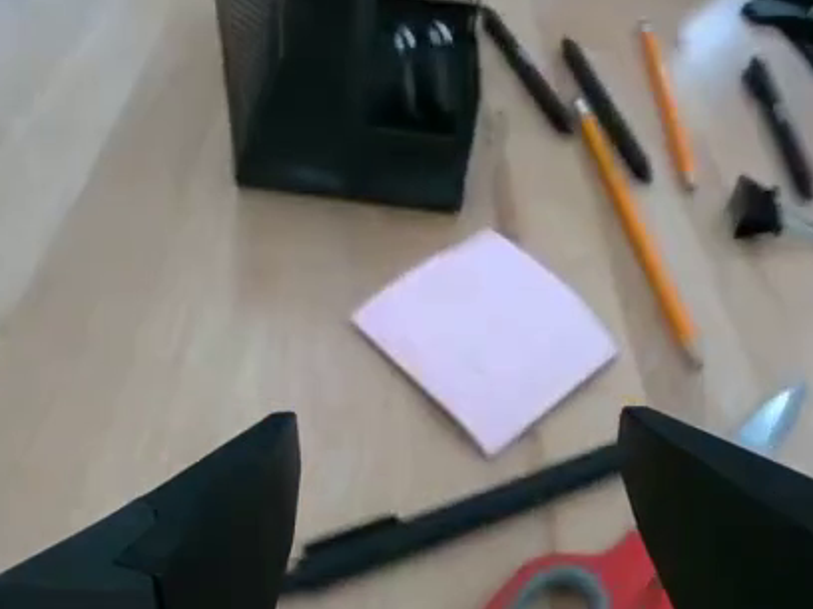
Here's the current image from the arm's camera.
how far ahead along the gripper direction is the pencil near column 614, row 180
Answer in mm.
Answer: 221 millimeters in the pointing direction.
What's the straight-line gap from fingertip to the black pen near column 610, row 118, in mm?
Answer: I estimate 292 millimeters.
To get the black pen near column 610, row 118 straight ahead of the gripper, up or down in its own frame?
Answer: The gripper should go up.
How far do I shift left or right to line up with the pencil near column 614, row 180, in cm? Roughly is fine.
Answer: It's 10 centimeters right.
